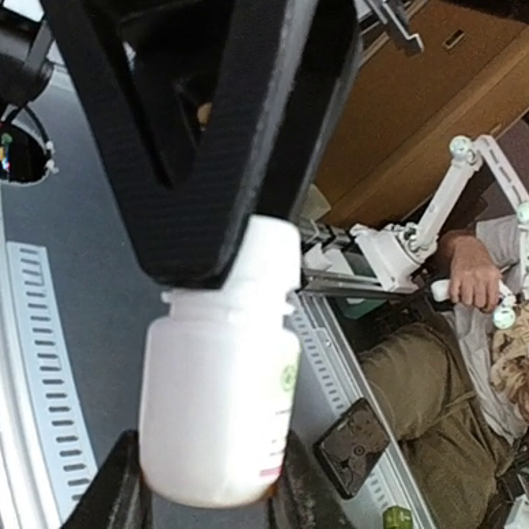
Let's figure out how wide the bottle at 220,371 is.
2.6 centimeters.

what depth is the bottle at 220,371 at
7.1 centimeters.

